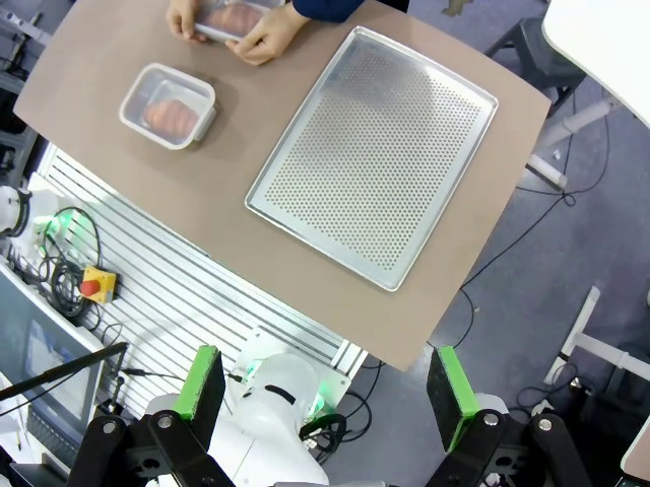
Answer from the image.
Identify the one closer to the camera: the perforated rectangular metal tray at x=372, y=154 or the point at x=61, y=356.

the perforated rectangular metal tray at x=372, y=154

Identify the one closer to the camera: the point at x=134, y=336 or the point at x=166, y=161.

the point at x=166, y=161

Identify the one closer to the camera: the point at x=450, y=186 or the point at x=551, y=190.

the point at x=450, y=186

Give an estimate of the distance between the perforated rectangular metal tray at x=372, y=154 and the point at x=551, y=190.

121.8 cm

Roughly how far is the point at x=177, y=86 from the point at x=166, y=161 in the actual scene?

15.7 cm

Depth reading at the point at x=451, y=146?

61.2 cm

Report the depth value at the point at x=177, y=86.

65.1 cm

